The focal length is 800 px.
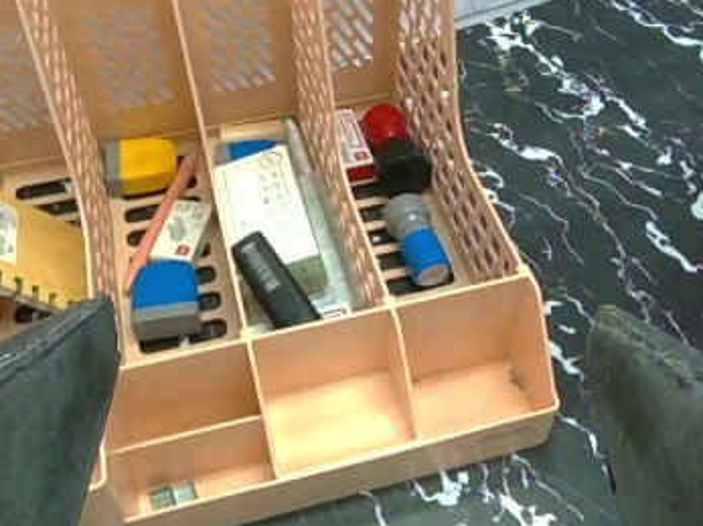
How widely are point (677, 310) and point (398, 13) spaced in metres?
0.29

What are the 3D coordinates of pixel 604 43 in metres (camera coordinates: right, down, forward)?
(0.235, -0.204, 0.724)

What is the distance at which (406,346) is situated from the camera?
46.6cm

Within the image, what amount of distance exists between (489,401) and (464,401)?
0.01 m

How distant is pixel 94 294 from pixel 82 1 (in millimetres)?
207

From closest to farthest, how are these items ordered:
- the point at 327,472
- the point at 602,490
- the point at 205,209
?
the point at 327,472, the point at 602,490, the point at 205,209

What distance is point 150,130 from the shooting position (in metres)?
0.62

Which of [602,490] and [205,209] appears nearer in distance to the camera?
[602,490]

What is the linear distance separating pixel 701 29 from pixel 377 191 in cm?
37.9

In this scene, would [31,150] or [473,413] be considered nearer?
[473,413]

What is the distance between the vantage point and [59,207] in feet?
1.97

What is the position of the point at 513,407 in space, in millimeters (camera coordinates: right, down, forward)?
(99, 88, 489)

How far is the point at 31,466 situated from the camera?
112 millimetres

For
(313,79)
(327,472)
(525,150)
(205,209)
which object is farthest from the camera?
(525,150)

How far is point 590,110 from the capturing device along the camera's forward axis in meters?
0.67

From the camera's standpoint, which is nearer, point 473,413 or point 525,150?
point 473,413

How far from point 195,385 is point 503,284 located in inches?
7.02

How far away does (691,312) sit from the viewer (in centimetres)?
53.5

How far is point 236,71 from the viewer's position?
0.60 metres

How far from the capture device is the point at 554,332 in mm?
528

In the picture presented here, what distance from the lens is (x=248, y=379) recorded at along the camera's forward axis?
44.2 centimetres

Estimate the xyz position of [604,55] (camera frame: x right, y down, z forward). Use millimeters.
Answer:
(231, -189, 713)

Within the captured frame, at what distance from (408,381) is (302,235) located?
12.6cm
